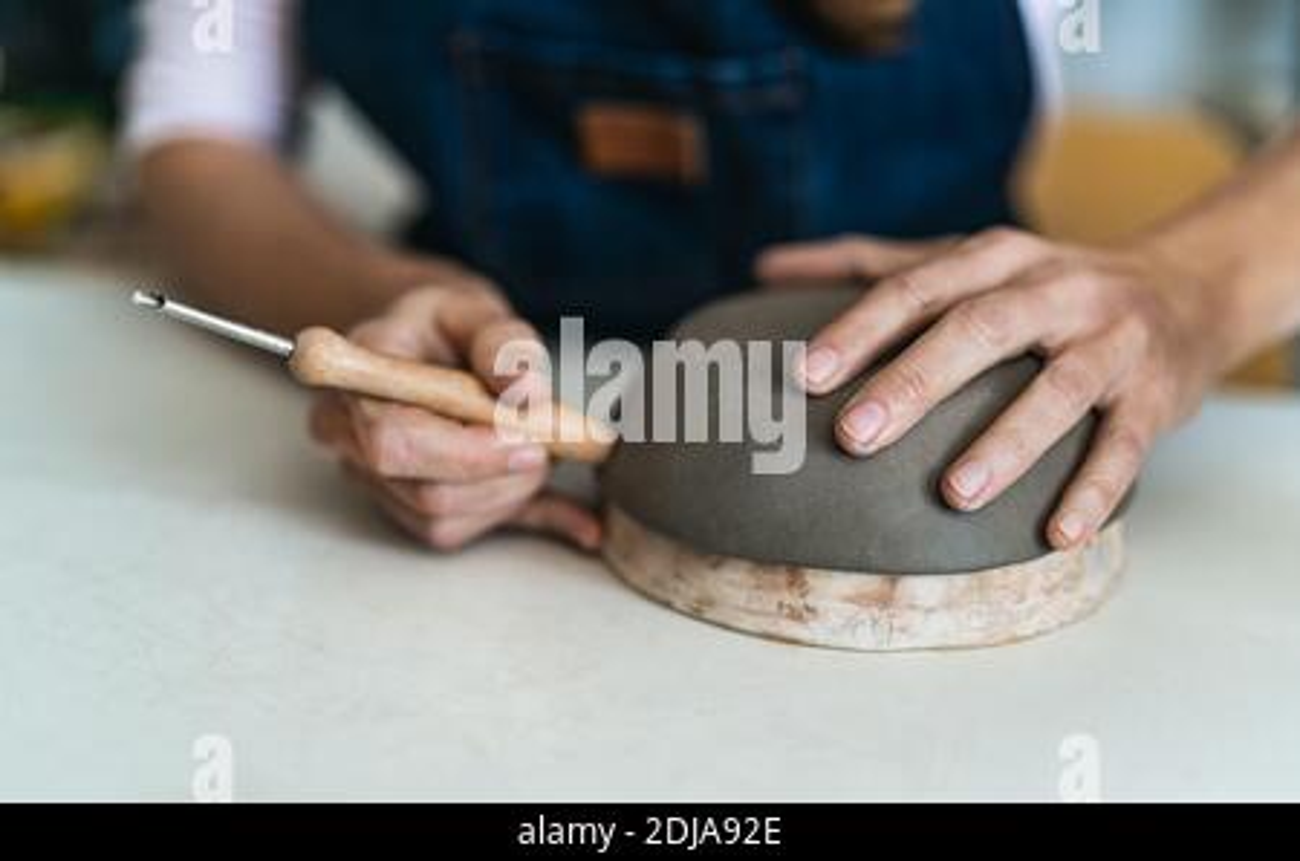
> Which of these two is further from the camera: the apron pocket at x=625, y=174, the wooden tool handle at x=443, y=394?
apron pocket
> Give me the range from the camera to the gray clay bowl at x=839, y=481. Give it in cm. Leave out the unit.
81.9
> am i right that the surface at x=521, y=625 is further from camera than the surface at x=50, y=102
no
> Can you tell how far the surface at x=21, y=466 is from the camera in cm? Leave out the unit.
98.2
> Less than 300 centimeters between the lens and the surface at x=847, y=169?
yes
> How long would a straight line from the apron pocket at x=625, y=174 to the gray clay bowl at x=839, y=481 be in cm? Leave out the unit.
35.2
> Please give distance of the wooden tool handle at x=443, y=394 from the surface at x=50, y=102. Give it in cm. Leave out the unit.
70.0
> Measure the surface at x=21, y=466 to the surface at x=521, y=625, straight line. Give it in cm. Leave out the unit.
25.1
